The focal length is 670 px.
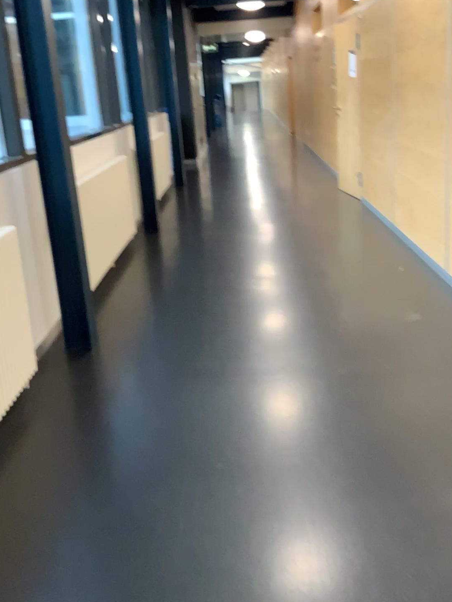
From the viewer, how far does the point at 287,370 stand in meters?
3.39

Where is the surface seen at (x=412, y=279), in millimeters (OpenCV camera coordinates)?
(1272, -146, 4559)

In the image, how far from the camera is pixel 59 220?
368cm

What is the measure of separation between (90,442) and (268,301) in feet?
5.96

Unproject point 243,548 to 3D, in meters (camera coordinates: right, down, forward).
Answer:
(0.06, 0.78, 2.16)

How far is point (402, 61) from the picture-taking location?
488 centimetres

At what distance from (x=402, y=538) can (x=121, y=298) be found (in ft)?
9.90

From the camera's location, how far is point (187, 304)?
4481 millimetres

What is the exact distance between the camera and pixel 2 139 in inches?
143

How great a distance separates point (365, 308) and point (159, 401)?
157 cm

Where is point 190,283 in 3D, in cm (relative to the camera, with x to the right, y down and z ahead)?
(-26, -13, 487)

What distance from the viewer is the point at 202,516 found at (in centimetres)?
234

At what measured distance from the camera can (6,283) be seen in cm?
303

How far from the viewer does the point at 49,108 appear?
3.44 m

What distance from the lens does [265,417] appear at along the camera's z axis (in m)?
2.96

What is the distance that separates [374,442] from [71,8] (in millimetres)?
2653

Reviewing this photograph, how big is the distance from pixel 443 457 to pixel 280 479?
0.62m

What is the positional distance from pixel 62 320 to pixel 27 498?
149 cm
